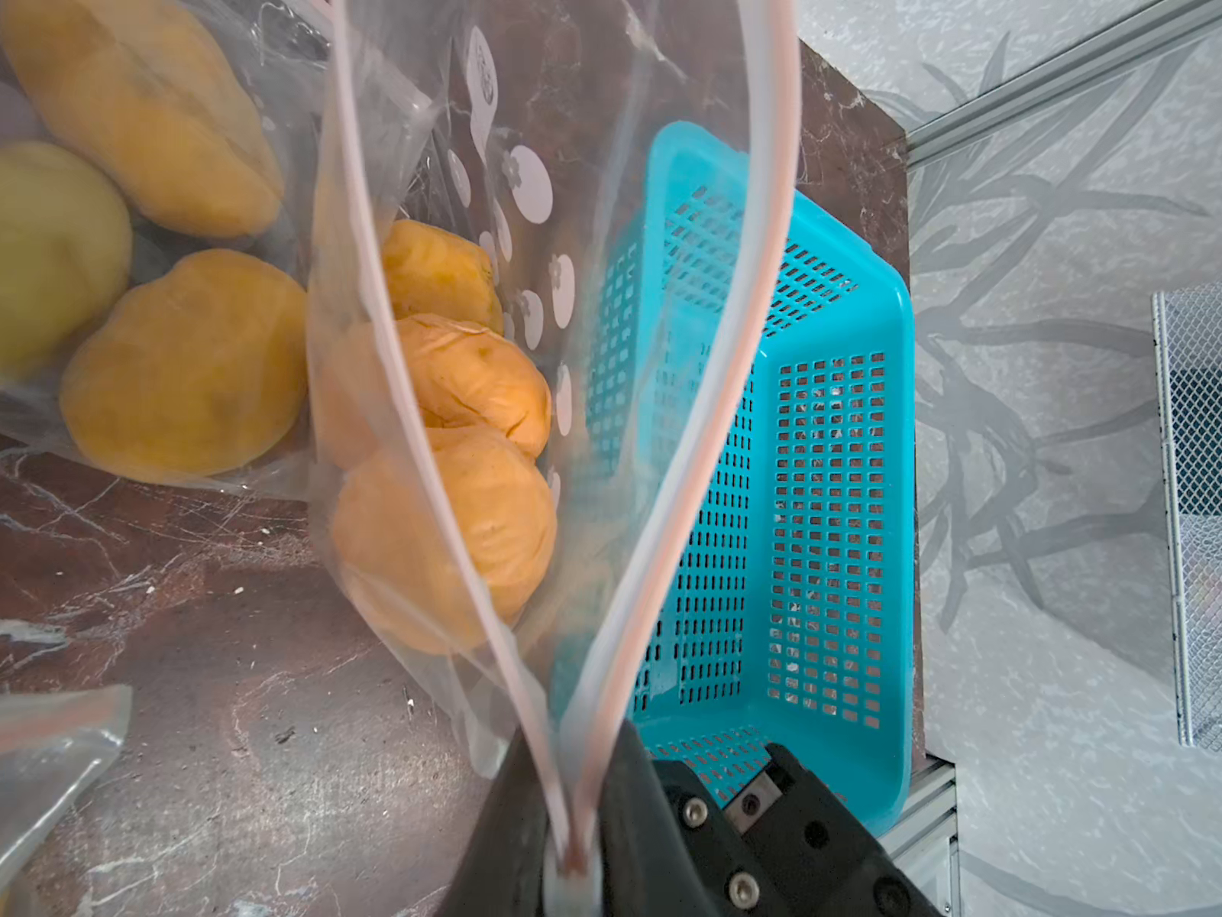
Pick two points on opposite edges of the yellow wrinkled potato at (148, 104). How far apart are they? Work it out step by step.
True size ≈ 5.8 cm
Endpoints: (76, 149), (225, 58)
Size in pixels = sqrt((225 - 76)^2 + (149 - 58)^2) = 175 px
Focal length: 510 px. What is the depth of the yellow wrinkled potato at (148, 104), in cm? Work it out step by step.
Depth = focal length * true size / size in pixels = 510 * 5.8 / 175 = 16.9 cm
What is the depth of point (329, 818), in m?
0.242
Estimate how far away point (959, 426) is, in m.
0.633
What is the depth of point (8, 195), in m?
0.150
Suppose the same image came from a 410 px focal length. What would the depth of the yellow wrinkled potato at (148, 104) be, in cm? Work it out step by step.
Depth = focal length * true size / size in pixels = 410 * 5.8 / 175 = 13.6 cm
